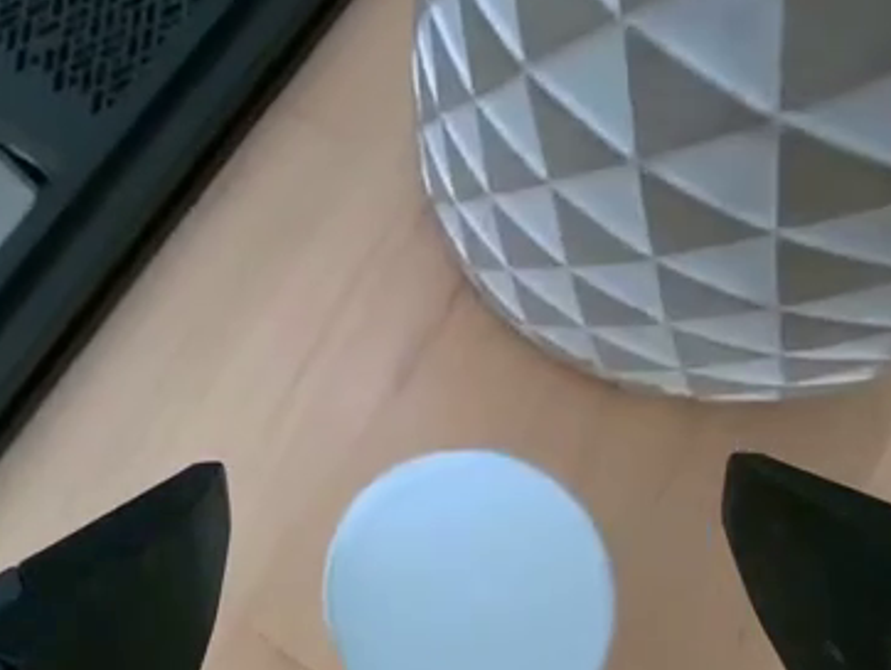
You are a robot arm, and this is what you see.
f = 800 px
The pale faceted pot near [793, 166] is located 6 cm from the end effector's fingertips.
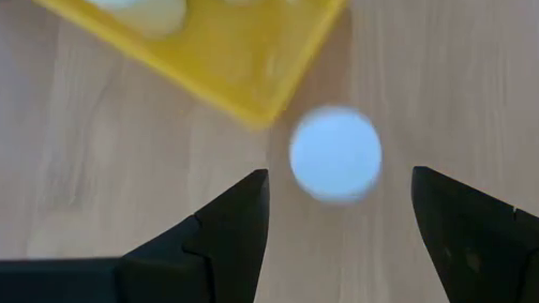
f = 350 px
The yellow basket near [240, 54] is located 13 cm from the end effector's fingertips.
